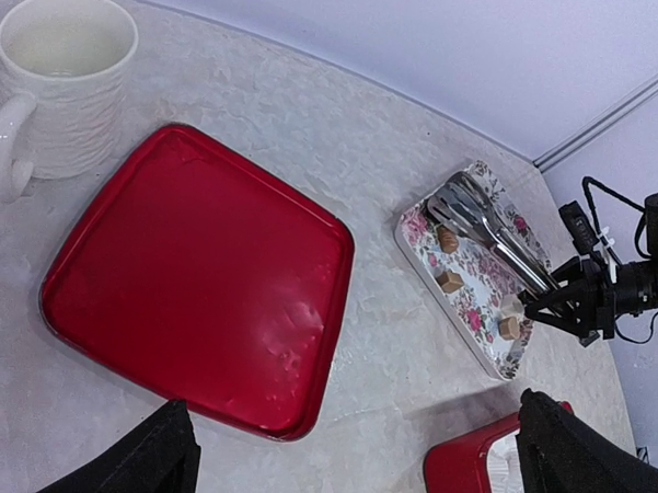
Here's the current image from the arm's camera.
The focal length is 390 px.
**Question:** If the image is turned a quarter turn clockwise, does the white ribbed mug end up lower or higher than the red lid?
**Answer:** higher

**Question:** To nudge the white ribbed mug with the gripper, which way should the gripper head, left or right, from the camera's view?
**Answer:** left

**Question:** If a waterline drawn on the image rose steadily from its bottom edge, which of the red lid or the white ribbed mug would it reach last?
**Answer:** the white ribbed mug

